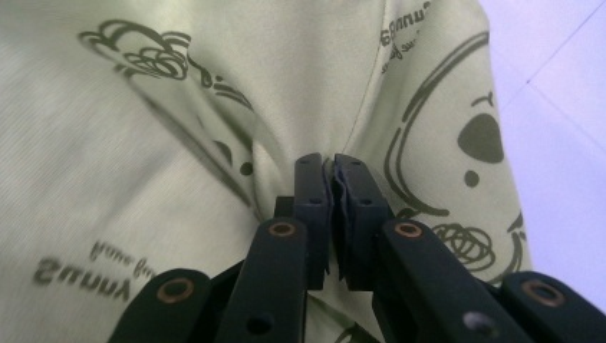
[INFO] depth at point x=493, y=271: 97 mm
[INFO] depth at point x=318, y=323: 96 mm
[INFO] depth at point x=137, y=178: 98 mm
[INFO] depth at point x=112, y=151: 96 mm
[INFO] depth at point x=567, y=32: 131 mm
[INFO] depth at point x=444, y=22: 98 mm
